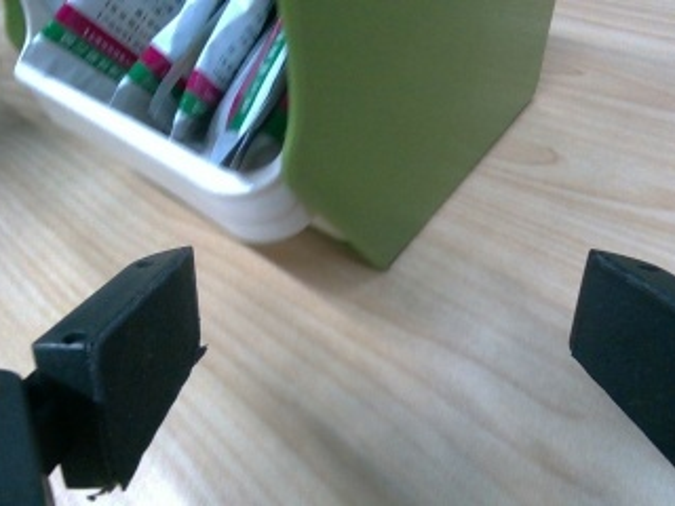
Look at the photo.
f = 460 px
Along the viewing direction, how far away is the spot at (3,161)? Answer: 9.3 in
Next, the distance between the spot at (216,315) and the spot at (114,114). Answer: 2.8 in
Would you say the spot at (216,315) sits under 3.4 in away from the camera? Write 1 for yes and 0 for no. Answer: 0
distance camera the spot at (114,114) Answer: 5.1 in
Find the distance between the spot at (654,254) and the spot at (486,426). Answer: 3.3 in
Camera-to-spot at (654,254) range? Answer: 5.9 in
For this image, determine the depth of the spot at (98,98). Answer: 6.4 in
